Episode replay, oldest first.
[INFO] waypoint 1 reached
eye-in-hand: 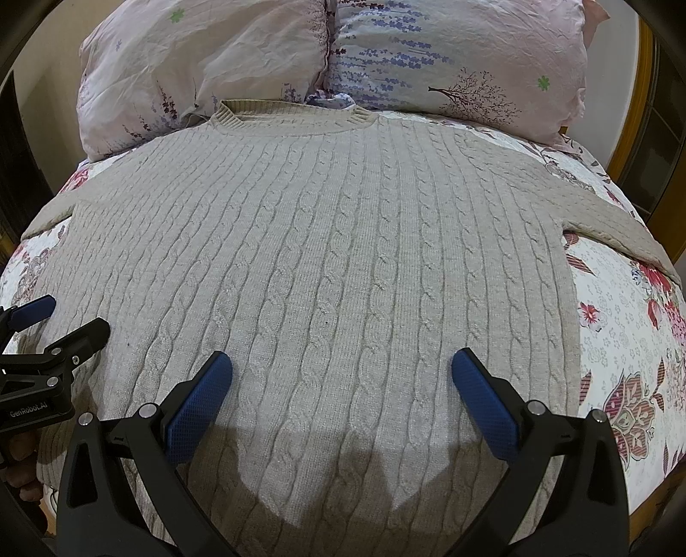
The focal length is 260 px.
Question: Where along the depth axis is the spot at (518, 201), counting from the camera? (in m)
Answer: 0.157 m

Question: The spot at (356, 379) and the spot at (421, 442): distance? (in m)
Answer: 0.036 m

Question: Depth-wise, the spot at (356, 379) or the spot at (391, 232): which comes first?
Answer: the spot at (356, 379)

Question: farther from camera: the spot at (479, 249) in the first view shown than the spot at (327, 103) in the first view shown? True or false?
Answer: false

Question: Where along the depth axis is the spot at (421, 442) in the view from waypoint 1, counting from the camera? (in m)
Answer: 0.083 m

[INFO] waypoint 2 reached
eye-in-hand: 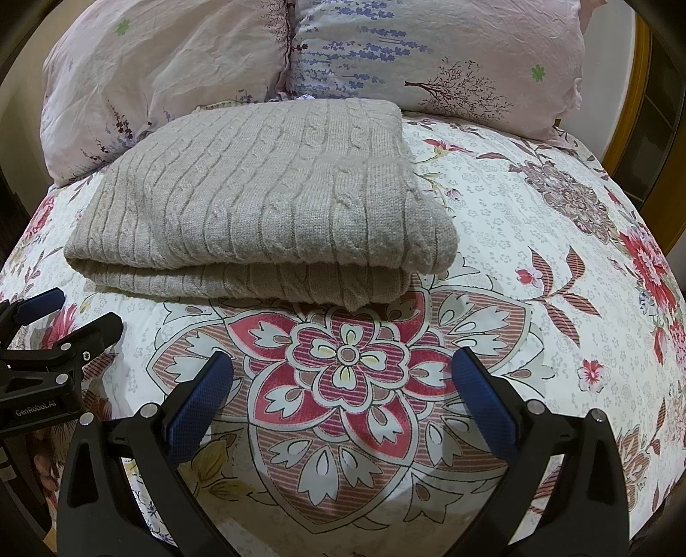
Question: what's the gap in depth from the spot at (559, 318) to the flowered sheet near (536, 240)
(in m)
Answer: 0.030 m

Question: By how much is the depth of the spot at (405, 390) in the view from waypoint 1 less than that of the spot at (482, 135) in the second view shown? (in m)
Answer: 0.115 m

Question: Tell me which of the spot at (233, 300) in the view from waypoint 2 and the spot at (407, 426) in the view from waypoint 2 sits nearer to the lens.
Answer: the spot at (407, 426) in the view from waypoint 2

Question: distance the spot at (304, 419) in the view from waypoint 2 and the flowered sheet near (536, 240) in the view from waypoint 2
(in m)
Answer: 0.164 m

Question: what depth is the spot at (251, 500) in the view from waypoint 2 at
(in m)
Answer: 0.064 m

